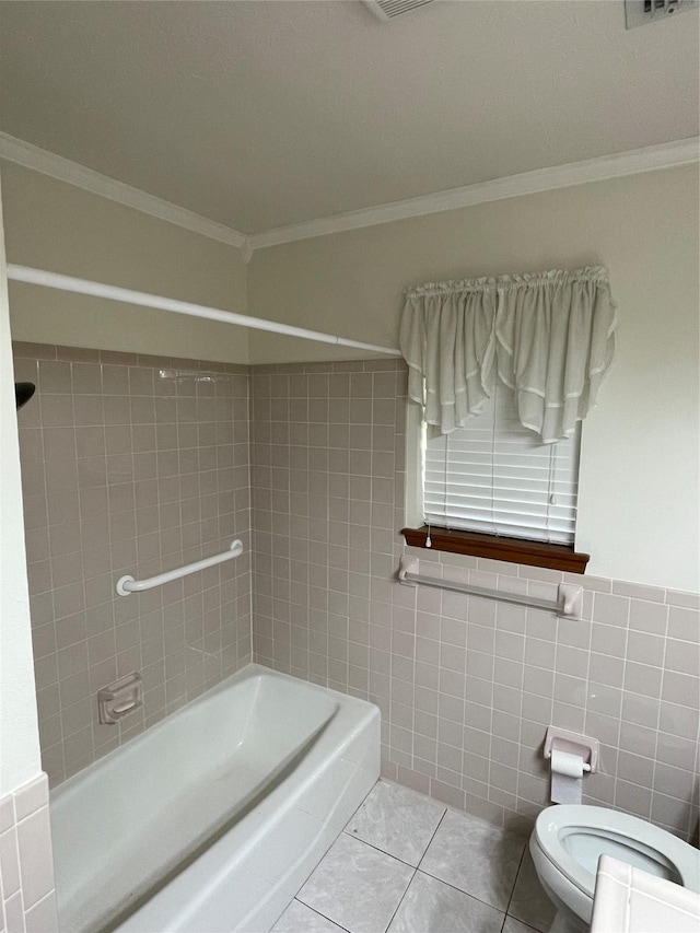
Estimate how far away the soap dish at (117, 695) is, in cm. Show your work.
Endpoints: (138, 672), (99, 723)
True span ≈ 24.1 cm
Span in pixels = √((138 - 99)² + (723 - 672)²) = 64 px
Focal length ≈ 510 px
Distance from the camera = focal length × true span / span in pixels = 510 × 24.1 / 64 = 192.0 cm
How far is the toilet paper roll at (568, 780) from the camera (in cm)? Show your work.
Endpoints: (568, 752), (568, 804)
True span ≈ 18.1 cm
Span in pixels = 804 - 752 = 52 px
Distance from the camera = focal length × true span / span in pixels = 510 × 18.1 / 52 = 177.5 cm
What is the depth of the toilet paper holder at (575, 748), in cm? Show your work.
Endpoints: (543, 741), (599, 758)
True span ≈ 20.4 cm
Span in pixels = √((599 - 543)² + (758 - 741)²) = 59 px
Distance from the camera = focal length × true span / span in pixels = 510 × 20.4 / 59 = 176.3 cm
